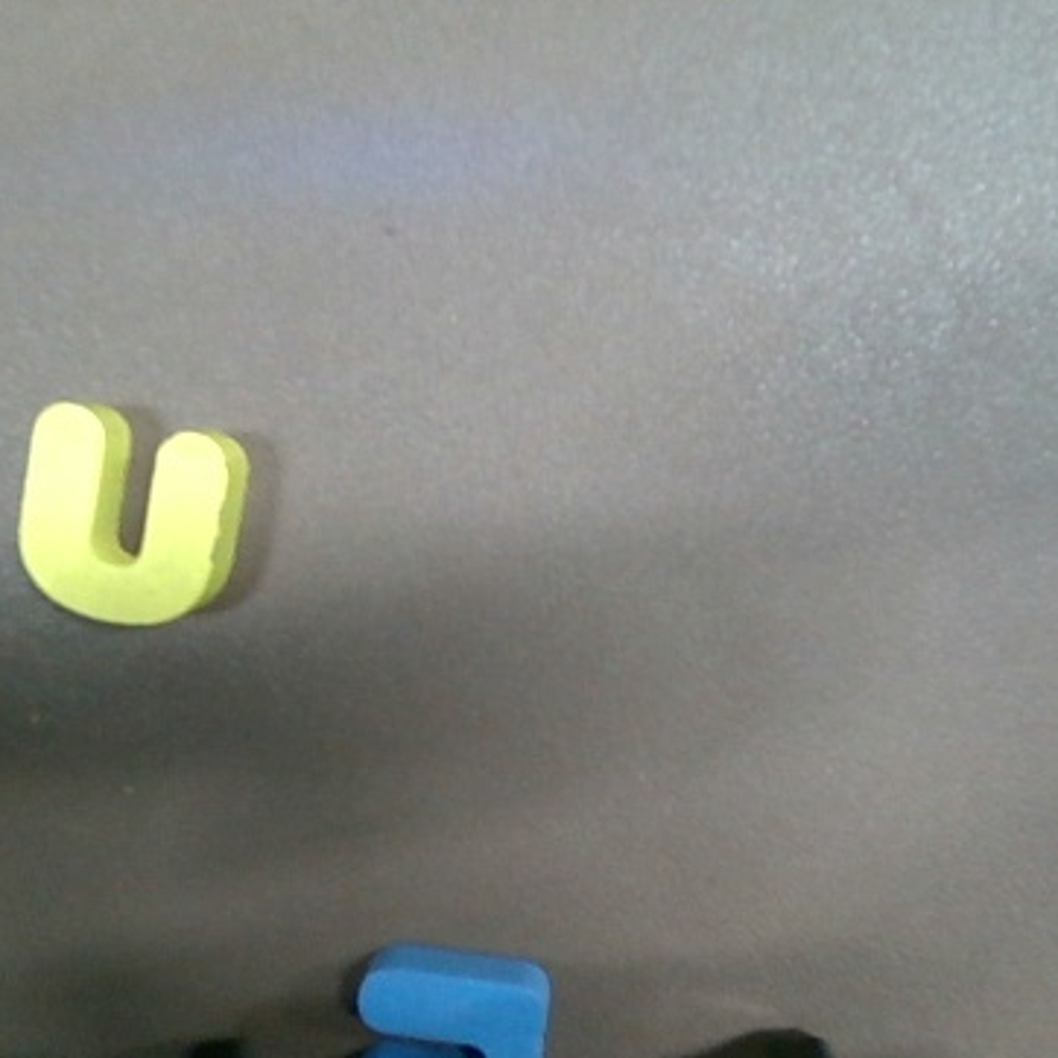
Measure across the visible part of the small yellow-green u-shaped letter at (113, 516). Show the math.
Actual size ≈ 2.5 cm
Endpoints: (23, 500), (239, 539)
Apparent size = √((239 - 23)² + (539 - 500)²) = 219 px
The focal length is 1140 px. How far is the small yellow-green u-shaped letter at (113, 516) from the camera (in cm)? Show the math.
Depth = focal length · actual size / apparent size = 1140 · 2.5 / 219 = 13.0 cm
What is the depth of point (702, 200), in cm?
13.2
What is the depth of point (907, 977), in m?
0.149
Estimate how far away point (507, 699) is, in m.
0.143
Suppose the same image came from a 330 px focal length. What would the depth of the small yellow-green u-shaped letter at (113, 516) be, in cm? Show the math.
Depth = focal length · actual size / apparent size = 330 · 2.5 / 219 = 3.8 cm
